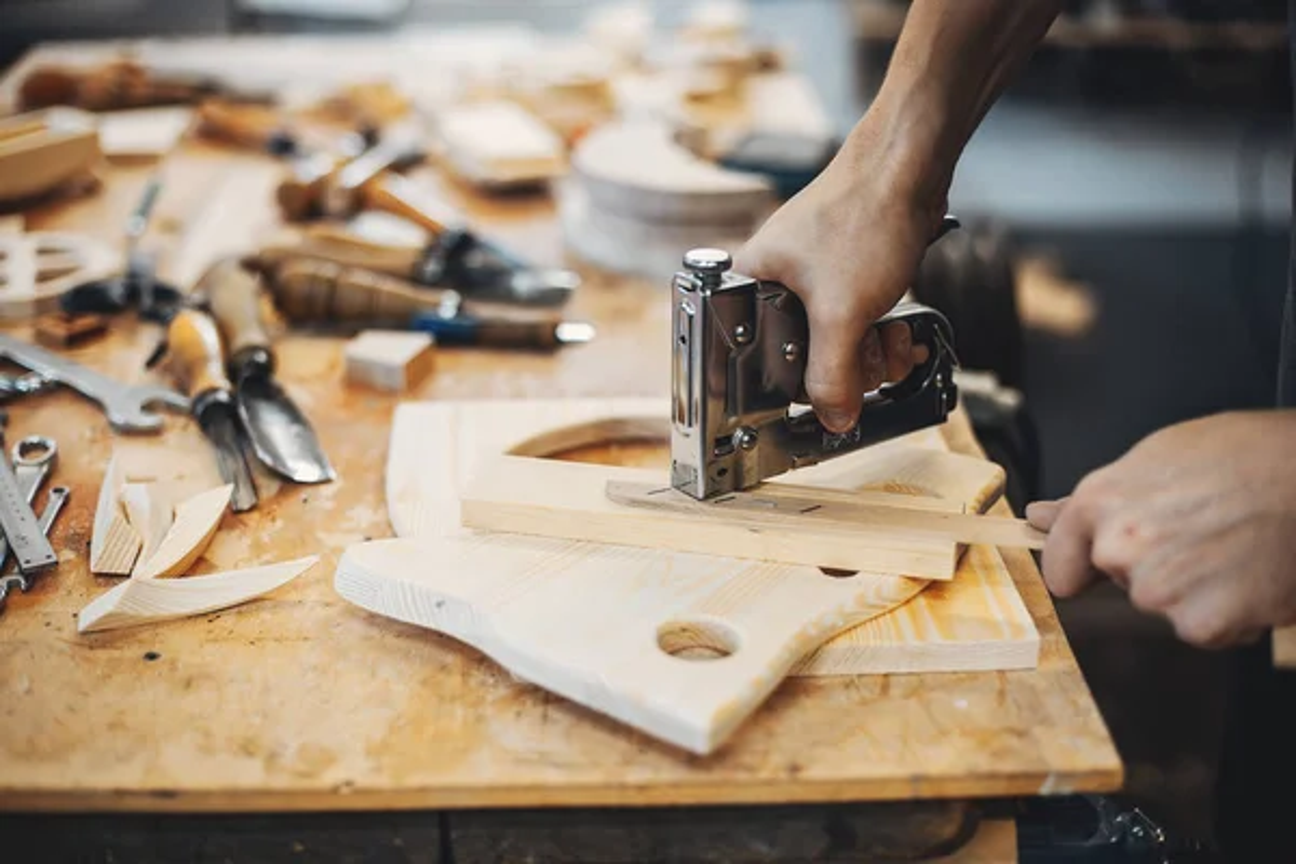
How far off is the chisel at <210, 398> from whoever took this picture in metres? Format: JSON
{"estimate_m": 1.36}
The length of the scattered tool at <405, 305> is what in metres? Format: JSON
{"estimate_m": 0.25}
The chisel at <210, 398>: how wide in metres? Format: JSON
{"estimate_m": 0.03}
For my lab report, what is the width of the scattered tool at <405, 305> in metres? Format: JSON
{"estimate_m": 0.03}
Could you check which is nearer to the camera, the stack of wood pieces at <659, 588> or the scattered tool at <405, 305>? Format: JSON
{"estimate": "stack of wood pieces"}
